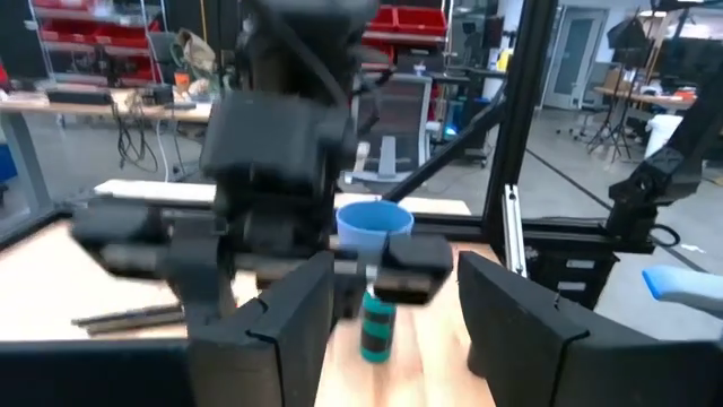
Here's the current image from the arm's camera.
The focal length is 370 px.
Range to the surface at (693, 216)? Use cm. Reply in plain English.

It's roughly 306.4cm from the lens.

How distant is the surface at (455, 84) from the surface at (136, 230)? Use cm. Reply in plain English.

Around 400.5cm, point to point.

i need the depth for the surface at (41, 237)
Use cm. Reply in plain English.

I'd estimate 54.9cm.

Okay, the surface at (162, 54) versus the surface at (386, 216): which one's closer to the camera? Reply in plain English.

The surface at (386, 216) is in front.

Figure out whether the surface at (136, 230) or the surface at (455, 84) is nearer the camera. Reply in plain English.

The surface at (136, 230), it seems.

